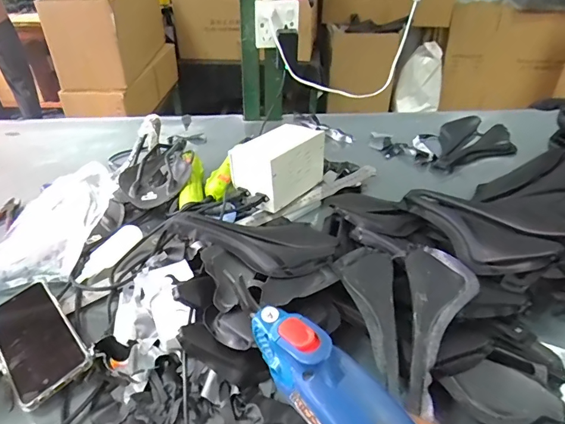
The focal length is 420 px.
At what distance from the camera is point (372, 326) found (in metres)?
0.477

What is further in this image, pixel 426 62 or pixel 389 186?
pixel 426 62

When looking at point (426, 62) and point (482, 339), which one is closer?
point (482, 339)

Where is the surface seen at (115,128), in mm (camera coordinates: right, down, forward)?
(-395, -198, 968)

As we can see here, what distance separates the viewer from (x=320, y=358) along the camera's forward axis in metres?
0.221

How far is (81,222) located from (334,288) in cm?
34.7

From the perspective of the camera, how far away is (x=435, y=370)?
45.3cm

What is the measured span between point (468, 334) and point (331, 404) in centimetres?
32.9

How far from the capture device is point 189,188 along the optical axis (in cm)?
68.9

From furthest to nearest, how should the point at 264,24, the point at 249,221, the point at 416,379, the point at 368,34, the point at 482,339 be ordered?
1. the point at 368,34
2. the point at 264,24
3. the point at 249,221
4. the point at 482,339
5. the point at 416,379

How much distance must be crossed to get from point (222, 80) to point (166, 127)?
1.200m

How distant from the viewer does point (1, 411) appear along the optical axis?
42.2 centimetres

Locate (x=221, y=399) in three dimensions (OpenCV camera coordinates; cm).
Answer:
(-6.3, 19.5, 43.3)

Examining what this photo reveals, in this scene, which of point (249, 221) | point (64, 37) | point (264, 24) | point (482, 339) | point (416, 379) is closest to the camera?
point (416, 379)

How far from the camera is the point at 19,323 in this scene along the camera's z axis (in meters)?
0.483

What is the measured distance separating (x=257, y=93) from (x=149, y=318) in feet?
2.166

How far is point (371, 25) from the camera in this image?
8.247 ft

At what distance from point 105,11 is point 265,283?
162.9 centimetres

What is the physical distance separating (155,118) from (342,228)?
1.470 feet

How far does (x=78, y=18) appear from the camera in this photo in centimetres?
168.7

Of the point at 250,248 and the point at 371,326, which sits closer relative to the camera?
the point at 371,326

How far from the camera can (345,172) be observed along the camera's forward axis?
826 mm

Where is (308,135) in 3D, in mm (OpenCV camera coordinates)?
(44, -132, 731)
